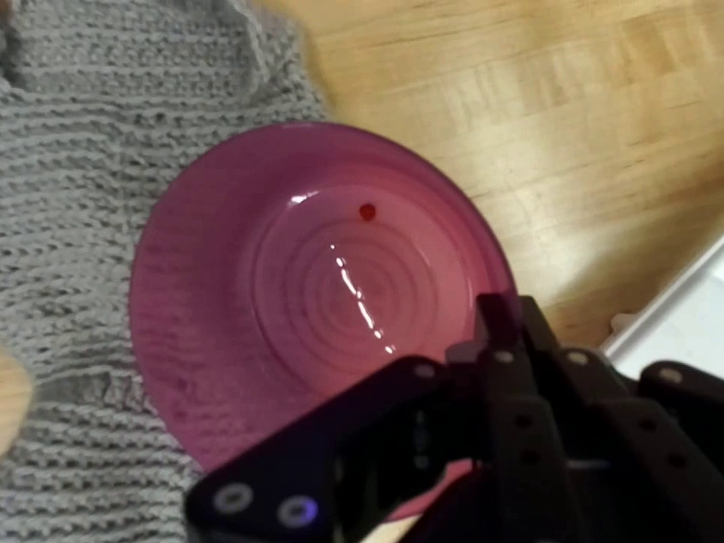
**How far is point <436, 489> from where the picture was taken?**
12.0 cm

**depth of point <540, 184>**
22.6 cm

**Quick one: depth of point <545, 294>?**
22.9 cm

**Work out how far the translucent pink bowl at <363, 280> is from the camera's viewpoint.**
19.3 cm

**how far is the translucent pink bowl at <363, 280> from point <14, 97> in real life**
14.8 cm

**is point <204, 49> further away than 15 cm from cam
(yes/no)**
yes

